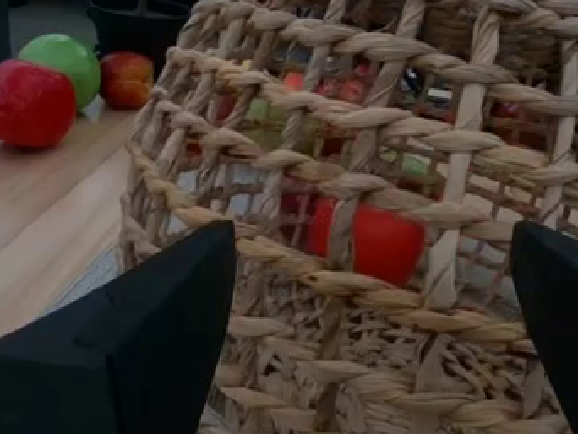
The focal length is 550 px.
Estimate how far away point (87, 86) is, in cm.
56.9
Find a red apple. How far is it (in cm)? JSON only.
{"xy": [124, 66], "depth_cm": 61.7}
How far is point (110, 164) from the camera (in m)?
0.504
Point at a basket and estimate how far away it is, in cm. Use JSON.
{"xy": [467, 83], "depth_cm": 14.4}
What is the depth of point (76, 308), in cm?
6.8
